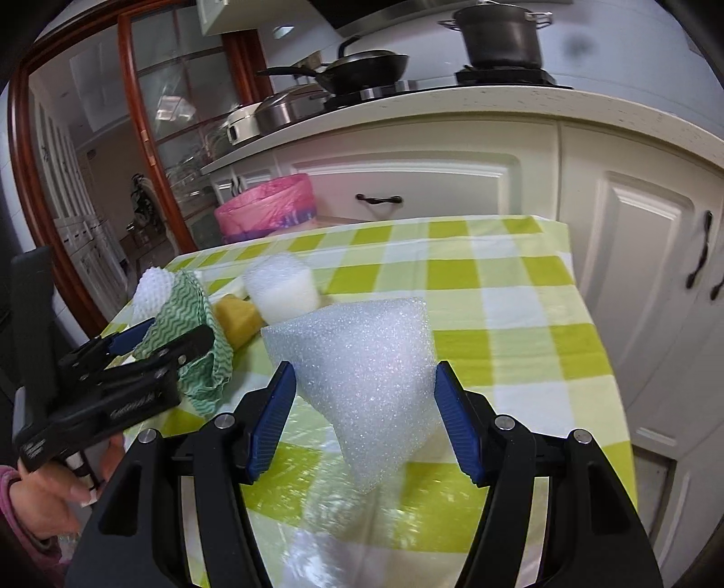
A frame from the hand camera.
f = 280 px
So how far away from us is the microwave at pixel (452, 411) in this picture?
not found
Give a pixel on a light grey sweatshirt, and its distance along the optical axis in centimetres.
not in this picture
